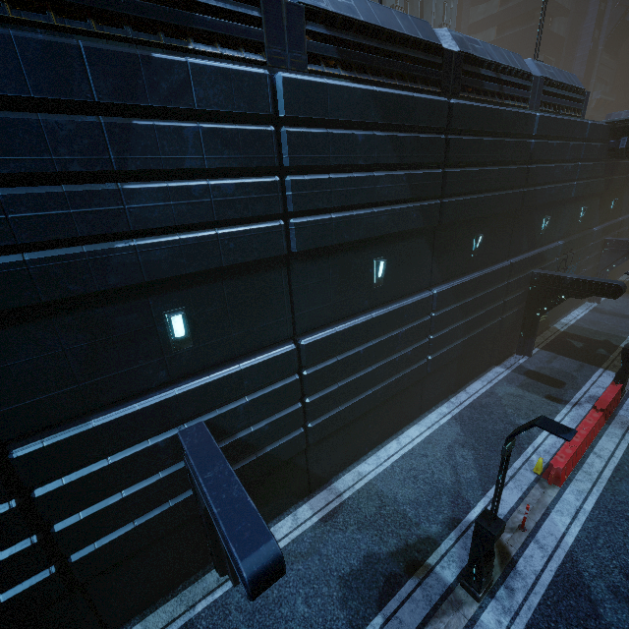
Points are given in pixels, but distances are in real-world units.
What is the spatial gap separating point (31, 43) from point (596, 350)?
25050 mm

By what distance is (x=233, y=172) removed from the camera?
6348 mm

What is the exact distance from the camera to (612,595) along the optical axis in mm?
7758

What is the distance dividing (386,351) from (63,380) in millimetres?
8694

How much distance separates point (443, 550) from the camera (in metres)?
8.91

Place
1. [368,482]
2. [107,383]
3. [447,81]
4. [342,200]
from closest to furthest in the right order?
1. [107,383]
2. [342,200]
3. [447,81]
4. [368,482]

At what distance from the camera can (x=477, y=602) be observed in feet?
25.5

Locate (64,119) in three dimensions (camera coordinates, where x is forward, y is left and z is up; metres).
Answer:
(4.60, 3.66, 2.85)

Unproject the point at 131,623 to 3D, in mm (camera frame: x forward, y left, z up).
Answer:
(7840, 4569, -7705)

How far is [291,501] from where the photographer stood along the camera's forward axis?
1030cm

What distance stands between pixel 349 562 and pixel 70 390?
8.34 m

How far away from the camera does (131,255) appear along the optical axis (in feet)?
18.2

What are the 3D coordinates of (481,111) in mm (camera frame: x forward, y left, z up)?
(10320, -5467, 6660)

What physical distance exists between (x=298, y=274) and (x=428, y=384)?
8786 millimetres

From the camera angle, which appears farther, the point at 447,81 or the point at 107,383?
the point at 447,81

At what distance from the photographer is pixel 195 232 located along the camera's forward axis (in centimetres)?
614

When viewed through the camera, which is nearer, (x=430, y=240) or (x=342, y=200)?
(x=342, y=200)

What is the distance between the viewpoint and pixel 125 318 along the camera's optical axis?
596 centimetres

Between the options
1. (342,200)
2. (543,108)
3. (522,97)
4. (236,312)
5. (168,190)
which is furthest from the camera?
(543,108)

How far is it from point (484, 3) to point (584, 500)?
183 feet

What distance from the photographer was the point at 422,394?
13570 millimetres

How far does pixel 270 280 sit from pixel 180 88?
3.96 meters
